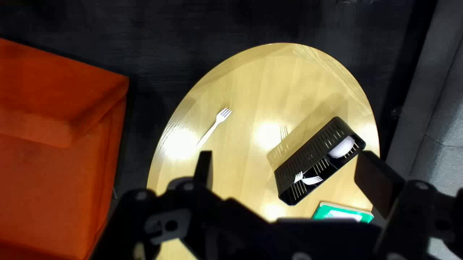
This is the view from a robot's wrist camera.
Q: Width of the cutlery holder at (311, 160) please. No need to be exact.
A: It's about 112 millimetres across.
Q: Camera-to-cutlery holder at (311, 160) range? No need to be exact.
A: I'd say 690 millimetres.
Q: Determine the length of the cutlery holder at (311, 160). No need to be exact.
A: It comes to about 263 millimetres.
